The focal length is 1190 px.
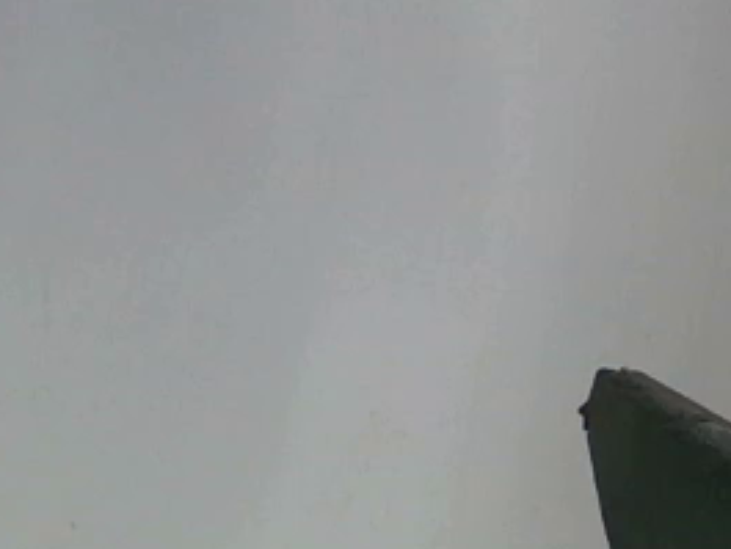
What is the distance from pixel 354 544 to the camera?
0.27m

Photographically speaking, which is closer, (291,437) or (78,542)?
(78,542)

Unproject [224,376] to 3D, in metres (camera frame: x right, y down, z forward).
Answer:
(-0.034, 0.024, 0.278)

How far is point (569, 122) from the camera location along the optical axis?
33.8 cm

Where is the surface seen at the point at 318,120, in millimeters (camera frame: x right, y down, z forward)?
(-13, -41, 313)

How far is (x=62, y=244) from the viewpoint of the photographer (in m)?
0.28

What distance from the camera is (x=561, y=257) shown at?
32.0cm

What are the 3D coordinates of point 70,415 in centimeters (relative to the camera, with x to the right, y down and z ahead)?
(-6.7, 3.2, 26.3)

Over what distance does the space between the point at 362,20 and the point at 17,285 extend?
12.4cm

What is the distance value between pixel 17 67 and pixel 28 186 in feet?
0.11

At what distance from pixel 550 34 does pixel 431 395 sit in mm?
120

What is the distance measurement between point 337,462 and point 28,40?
0.433ft

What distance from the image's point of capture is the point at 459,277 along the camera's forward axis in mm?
308

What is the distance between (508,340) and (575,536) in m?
0.05

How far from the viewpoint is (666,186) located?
1.114 feet

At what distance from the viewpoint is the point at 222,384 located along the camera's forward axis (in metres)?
0.28

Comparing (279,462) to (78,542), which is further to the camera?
(279,462)

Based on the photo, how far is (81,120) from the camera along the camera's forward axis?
292 millimetres

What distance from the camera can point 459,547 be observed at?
0.28 m

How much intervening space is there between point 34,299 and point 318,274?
70mm
